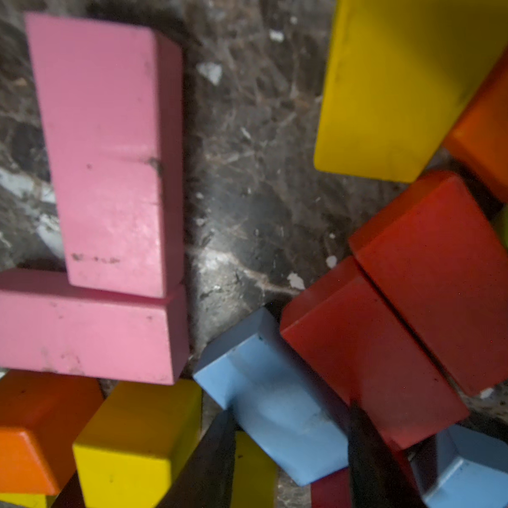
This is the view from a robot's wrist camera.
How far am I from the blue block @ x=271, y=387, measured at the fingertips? 1.4 centimetres.
